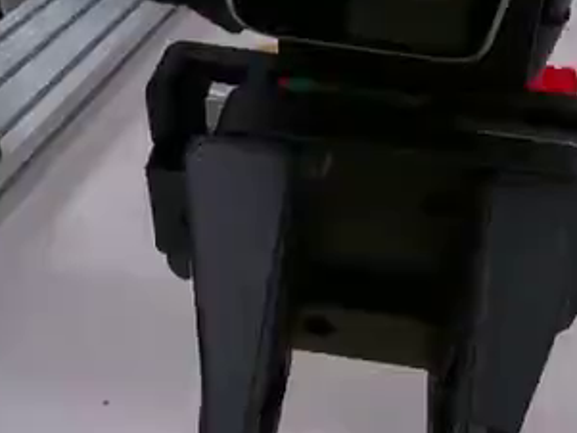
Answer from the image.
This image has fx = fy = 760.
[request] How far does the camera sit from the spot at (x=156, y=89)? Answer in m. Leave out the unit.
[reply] 0.151
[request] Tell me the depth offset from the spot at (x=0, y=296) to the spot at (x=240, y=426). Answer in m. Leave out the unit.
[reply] -0.358
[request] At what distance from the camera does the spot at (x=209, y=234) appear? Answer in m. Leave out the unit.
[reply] 0.128
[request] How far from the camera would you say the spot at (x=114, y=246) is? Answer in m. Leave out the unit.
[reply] 0.506
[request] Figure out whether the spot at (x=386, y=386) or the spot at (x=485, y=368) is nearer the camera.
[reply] spot at (x=485, y=368)
